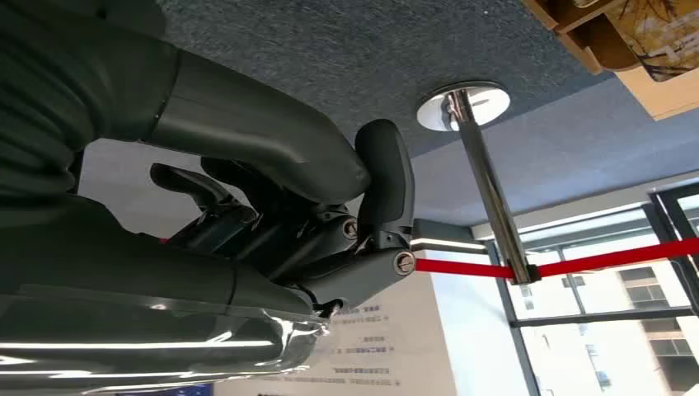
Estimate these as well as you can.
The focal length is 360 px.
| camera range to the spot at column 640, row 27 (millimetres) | 135 |
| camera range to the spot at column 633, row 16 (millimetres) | 136 |
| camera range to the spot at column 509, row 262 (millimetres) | 886 |
